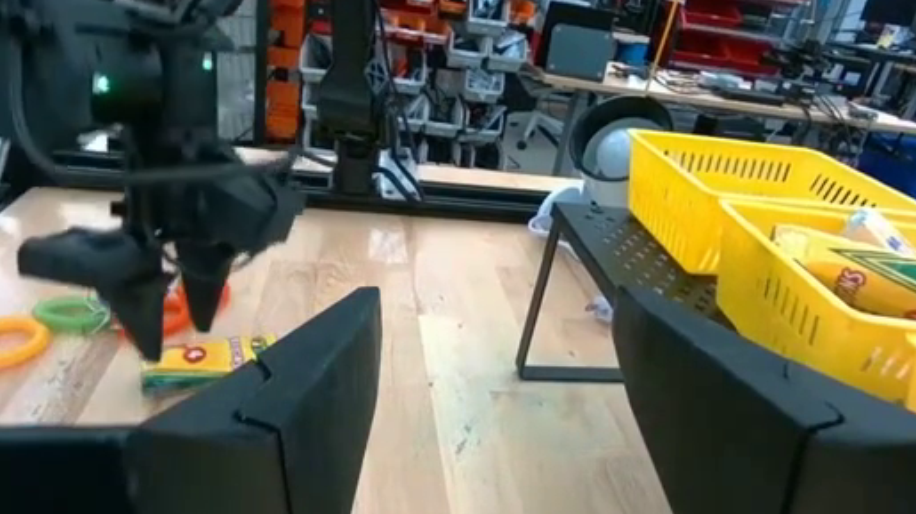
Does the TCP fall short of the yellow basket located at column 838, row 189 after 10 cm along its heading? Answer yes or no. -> Yes
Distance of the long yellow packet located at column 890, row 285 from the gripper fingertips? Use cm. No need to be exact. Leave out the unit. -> 19
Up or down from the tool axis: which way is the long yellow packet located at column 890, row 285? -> down
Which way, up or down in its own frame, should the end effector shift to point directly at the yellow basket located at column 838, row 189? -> down
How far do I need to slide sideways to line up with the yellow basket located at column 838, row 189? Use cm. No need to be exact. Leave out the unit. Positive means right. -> +26
